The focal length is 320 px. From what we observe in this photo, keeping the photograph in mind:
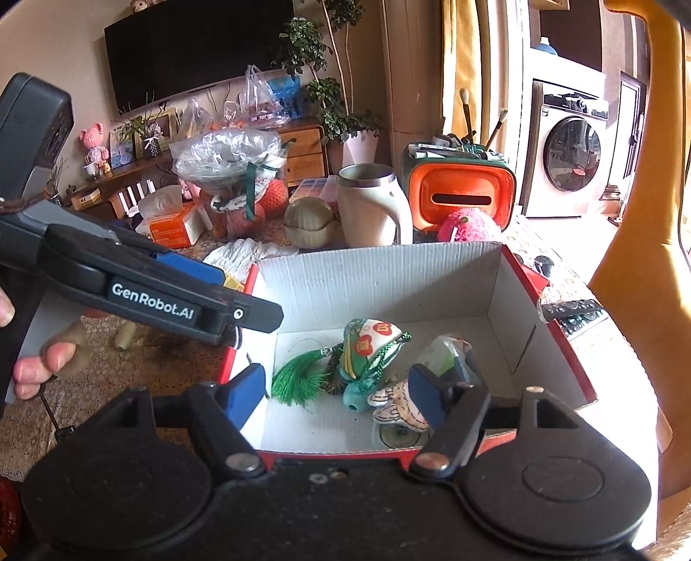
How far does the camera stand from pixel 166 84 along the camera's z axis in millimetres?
1424

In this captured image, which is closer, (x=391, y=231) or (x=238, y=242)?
(x=391, y=231)

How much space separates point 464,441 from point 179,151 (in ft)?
1.936

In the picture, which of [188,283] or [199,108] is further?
[199,108]

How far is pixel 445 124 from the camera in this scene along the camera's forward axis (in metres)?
1.302

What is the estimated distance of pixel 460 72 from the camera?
1156 millimetres

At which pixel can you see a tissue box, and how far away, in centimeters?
(173, 222), 57.3 centimeters

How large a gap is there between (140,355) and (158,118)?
1.922m

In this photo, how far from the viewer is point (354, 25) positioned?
1304 millimetres

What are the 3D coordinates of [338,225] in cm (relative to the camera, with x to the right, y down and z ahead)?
(-0.2, -11.4, 53.0)

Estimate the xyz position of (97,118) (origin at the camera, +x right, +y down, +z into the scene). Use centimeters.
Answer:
(-165.4, -120.4, 147.8)

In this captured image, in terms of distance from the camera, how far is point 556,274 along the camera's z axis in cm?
44.1

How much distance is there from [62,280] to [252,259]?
459 millimetres

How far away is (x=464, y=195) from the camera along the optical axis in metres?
0.475

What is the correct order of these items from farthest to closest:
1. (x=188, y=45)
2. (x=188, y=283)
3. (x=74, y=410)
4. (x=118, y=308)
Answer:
(x=188, y=45), (x=74, y=410), (x=188, y=283), (x=118, y=308)

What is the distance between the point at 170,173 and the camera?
176.2 centimetres

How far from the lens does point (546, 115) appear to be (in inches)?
48.35

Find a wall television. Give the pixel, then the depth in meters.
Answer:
(199, 48), 1.320 meters

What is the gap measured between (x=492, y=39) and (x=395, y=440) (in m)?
1.659
